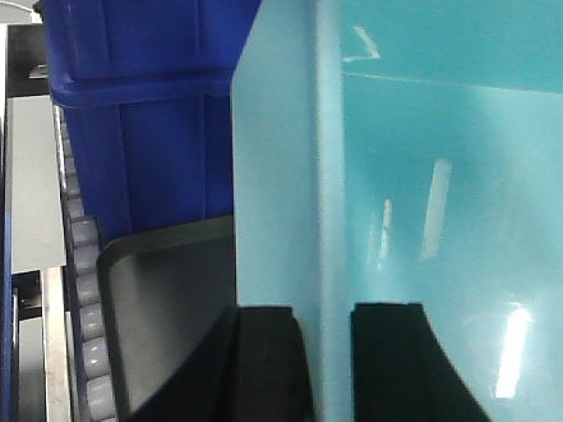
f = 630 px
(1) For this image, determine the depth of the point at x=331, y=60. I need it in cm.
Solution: 14.7
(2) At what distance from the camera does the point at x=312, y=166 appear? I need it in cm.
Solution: 14.7
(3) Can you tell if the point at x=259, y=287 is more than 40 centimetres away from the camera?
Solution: No.
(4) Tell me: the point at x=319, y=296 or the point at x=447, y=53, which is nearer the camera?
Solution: point at x=319, y=296
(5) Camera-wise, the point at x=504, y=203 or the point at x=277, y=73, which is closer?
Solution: point at x=277, y=73
